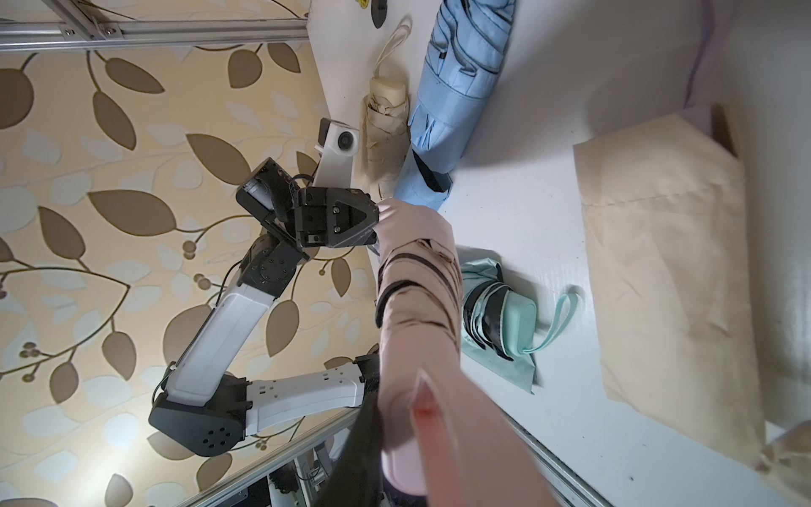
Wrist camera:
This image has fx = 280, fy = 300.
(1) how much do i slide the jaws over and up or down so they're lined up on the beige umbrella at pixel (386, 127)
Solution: Adjust 36 millimeters left and 54 millimeters up.
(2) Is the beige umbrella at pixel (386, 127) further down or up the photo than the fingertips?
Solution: The beige umbrella at pixel (386, 127) is further up in the photo.
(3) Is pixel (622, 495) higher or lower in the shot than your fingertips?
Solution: In the shot, pixel (622, 495) appears lower than the fingertips.
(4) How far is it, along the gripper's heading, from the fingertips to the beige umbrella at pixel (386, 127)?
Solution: About 330 millimeters, forward only.
